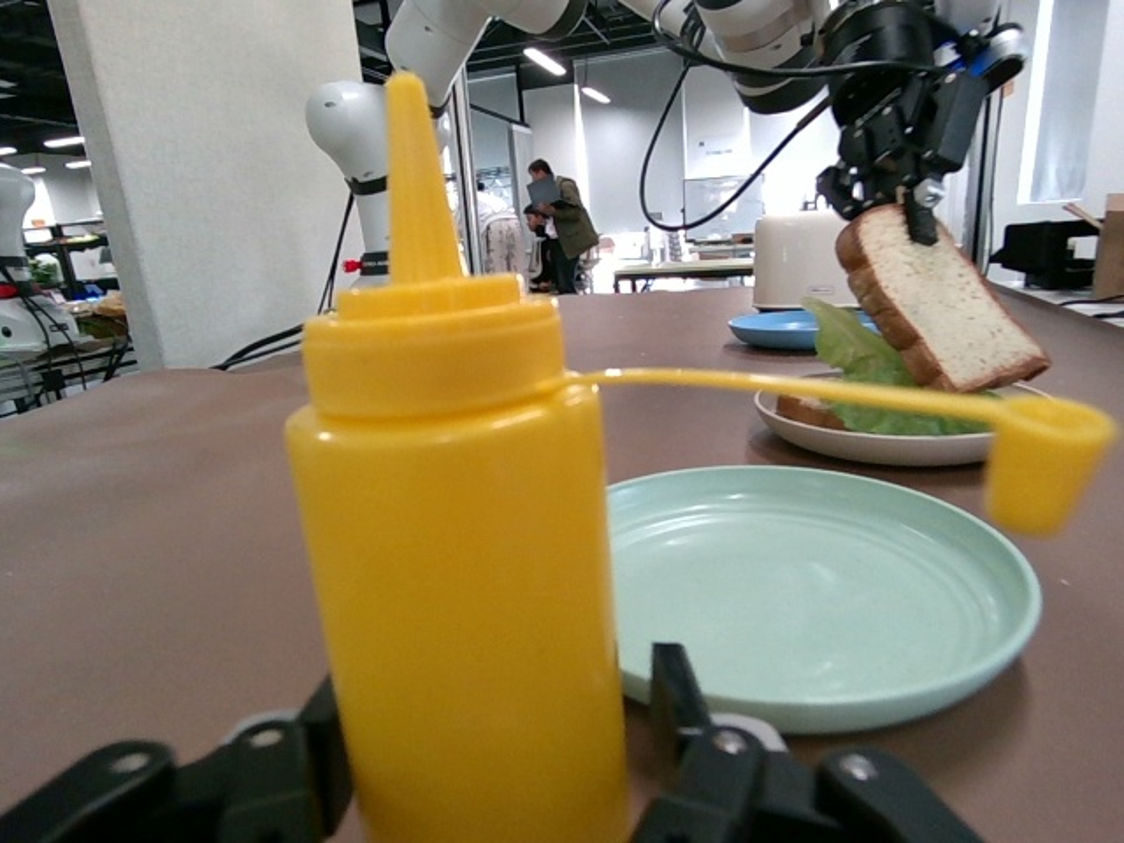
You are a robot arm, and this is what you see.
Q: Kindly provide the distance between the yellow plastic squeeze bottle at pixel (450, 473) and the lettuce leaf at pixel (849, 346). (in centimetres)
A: Roughly 44.5 centimetres
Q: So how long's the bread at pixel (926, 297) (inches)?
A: Roughly 5.4 inches
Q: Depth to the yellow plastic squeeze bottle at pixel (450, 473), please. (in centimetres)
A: Roughly 8.6 centimetres
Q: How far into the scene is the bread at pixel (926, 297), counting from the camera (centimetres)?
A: Roughly 43.2 centimetres
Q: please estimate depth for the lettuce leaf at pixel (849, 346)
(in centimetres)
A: Roughly 47.3 centimetres
